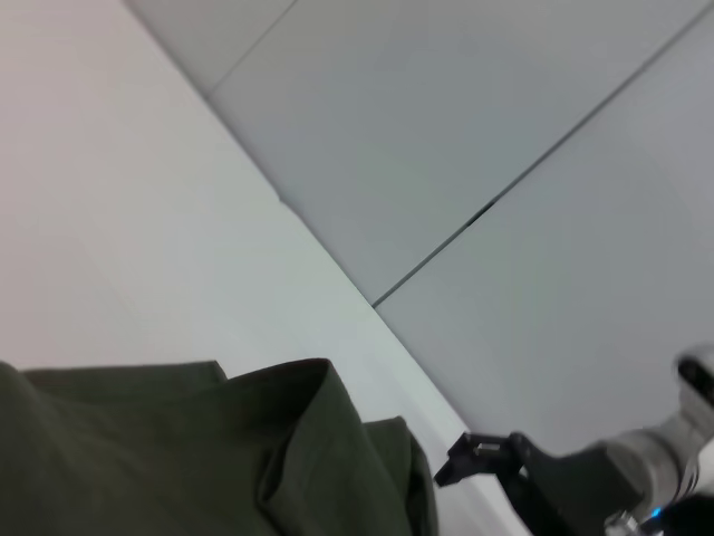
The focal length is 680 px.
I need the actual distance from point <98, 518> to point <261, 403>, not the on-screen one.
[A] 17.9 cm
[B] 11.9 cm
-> B
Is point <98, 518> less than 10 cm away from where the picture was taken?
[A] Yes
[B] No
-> B
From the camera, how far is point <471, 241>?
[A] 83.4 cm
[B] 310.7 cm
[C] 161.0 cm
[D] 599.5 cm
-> A
